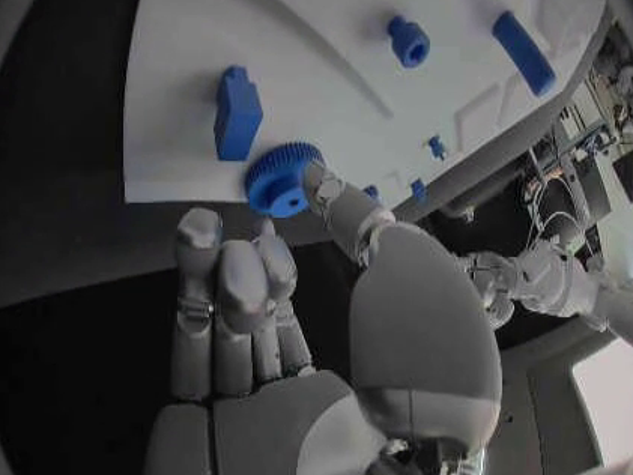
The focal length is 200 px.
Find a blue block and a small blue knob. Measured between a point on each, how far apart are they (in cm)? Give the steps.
Blue block: at (239, 113), depth ≈ 5.8 cm
Small blue knob: at (411, 45), depth ≈ 5.2 cm
Difference in the image plane ≈ 6.2 cm
Depth difference = 5.8 - 5.2 = 0.6 cm
Straight-line distance = √(difference in the image plane² + depth difference²) = √(6.2² + 0.6²) = 6.2 cm
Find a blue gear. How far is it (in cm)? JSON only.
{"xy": [272, 185], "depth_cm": 12.6}
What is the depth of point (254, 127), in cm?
6.5
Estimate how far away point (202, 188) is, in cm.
12.0
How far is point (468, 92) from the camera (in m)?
0.121
